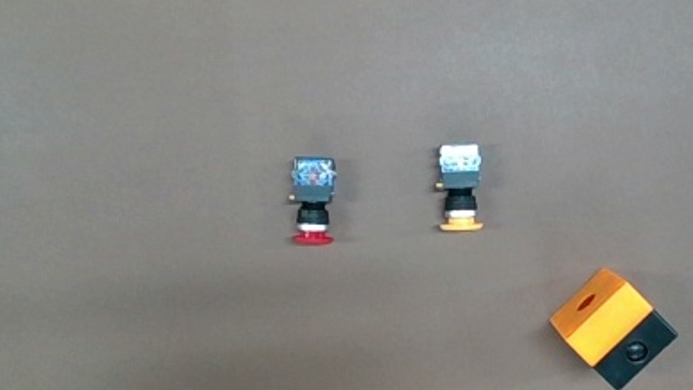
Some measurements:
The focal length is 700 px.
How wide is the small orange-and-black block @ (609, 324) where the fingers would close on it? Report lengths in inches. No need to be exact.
3 inches
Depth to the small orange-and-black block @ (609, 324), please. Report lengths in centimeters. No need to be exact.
58 centimeters
